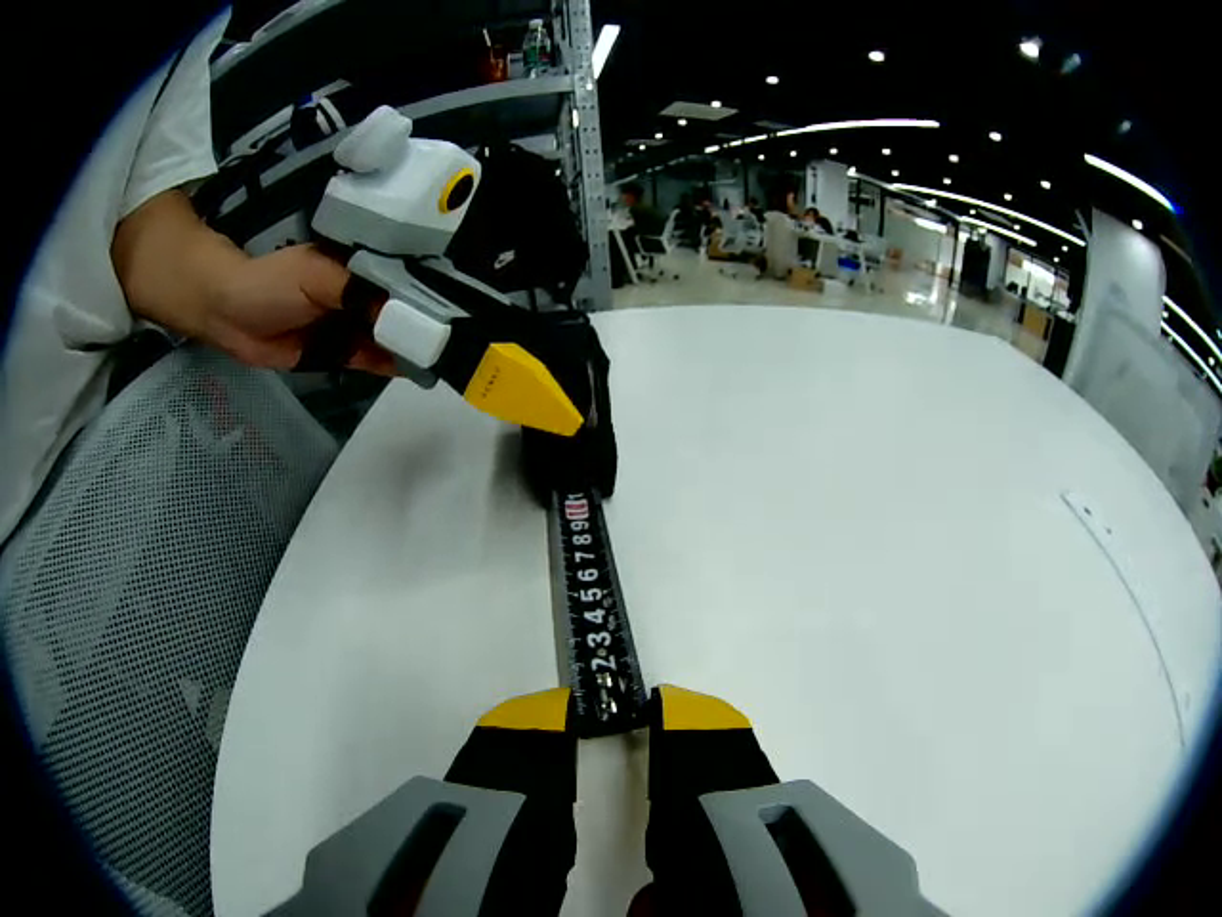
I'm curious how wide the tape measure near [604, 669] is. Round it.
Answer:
1 in
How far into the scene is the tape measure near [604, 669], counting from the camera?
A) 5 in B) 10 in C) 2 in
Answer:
A
